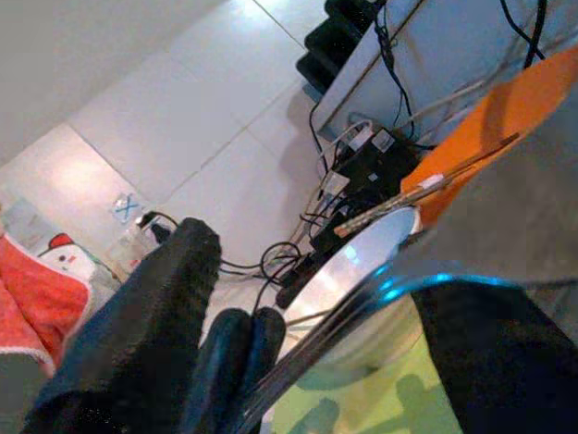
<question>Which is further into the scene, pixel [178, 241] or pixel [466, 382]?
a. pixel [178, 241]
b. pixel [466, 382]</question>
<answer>a</answer>
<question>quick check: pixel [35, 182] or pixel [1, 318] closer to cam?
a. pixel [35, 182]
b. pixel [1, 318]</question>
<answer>b</answer>
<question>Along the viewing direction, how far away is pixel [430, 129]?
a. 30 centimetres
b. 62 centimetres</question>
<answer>b</answer>
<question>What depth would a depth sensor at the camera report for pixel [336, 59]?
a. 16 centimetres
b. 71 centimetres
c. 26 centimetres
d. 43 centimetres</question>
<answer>b</answer>
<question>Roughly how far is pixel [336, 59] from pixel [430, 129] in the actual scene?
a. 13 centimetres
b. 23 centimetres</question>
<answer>b</answer>
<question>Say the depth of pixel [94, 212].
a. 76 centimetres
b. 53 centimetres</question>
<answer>a</answer>
